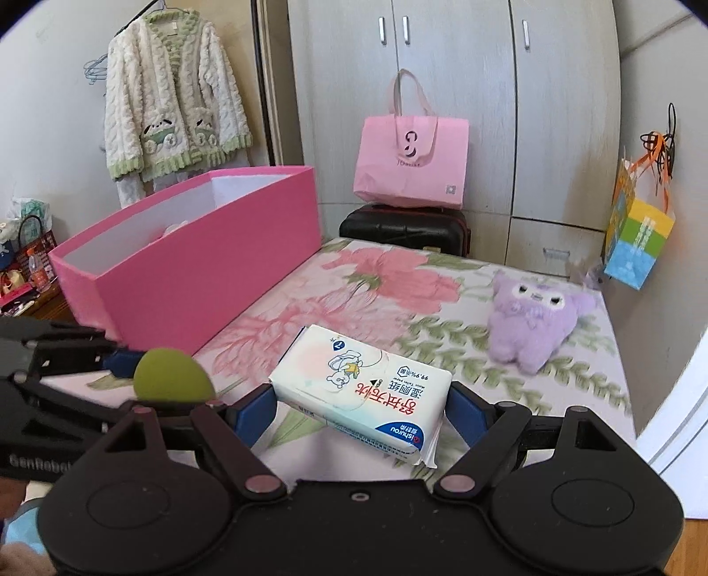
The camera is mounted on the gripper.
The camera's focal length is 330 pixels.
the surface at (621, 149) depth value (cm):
67.4
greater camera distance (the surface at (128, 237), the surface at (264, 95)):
surface at (264, 95)
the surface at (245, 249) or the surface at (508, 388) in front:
surface at (508, 388)
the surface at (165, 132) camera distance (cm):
82.0
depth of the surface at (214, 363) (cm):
25.6
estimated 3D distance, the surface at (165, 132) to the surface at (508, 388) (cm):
115.3
